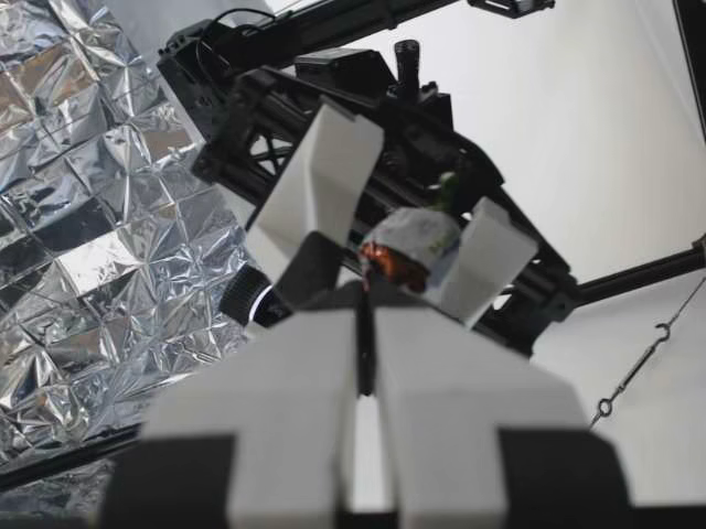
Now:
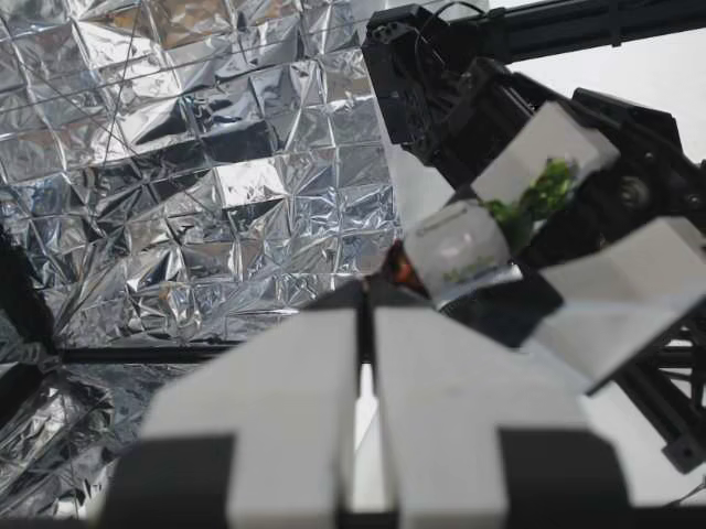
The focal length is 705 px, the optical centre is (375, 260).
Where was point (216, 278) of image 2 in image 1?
[92, 368]
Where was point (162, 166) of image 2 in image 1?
[1, 273]
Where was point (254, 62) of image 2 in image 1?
[65, 142]
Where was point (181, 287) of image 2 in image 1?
[58, 389]
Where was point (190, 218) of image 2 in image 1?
[46, 317]
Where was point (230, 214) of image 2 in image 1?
[86, 300]
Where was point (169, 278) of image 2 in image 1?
[42, 384]
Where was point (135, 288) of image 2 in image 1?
[8, 405]
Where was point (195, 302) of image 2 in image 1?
[77, 400]
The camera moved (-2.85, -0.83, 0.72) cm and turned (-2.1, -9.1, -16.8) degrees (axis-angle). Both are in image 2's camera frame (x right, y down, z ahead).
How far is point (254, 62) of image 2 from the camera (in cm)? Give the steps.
Same point in image 1: (65, 142)
Lens distortion: small
Without the rotation = (65, 142) rotated by (2.1, 9.1, 16.8) degrees = (235, 57)
Shift in x = 235 − 254 = -19 px
Pixels from centre = 235 − 375 = -140 px
Depth = (focal length × move right − pixels from centre × move ahead) / shift = (705 × (-2.85) − (-140) × 0.72) / (-19) = (-2009.25 − (-100.8)) / (-19) = -1908.45 / (-19) = 100.4 cm
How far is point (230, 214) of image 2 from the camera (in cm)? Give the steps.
Same point in image 1: (86, 300)
Lens distortion: small
Without the rotation = (86, 300) rotated by (2.1, 9.1, 16.8) degrees = (213, 208)
Shift in x = 213 − 230 = -17 px
Pixels from centre = 213 − 375 = -162 px
Depth = (focal length × move right − pixels from centre × move ahead) / shift = (705 × (-2.85) − (-162) × 0.72) / (-17) = (-2009.25 − (-116.64)) / (-17) = -1892.61 / (-17) = 111.3 cm
